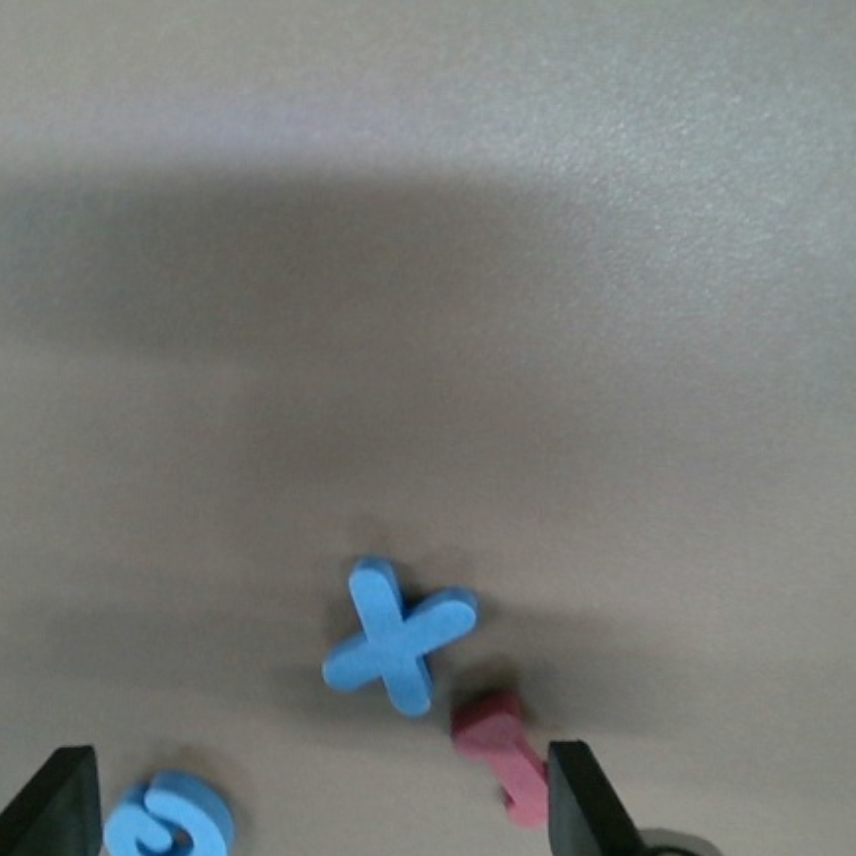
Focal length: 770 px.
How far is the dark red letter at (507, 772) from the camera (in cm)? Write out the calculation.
Actual size ~ 3.4 cm
Edges: (476, 694), (528, 826)
Size in the image = sqrt((528 - 476)**2 + (826 - 694)**2) = 142 px
Depth = focal length * actual size / size in the image = 770 * 3.4 / 142 = 18.4 cm
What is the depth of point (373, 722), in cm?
18.5
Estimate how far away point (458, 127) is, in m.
0.140
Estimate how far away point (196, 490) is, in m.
0.169
